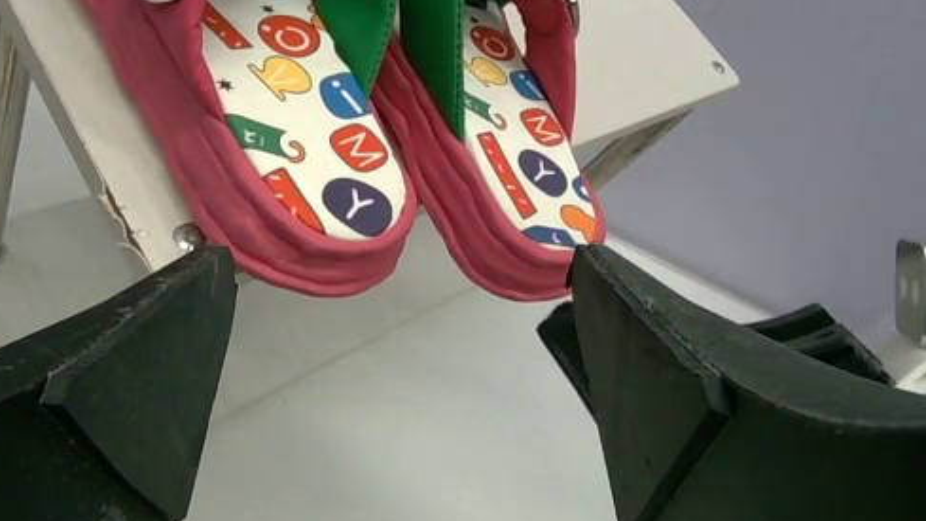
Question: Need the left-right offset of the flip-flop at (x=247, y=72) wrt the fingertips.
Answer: left by 6.2cm

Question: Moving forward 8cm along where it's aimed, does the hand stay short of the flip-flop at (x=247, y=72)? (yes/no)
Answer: yes

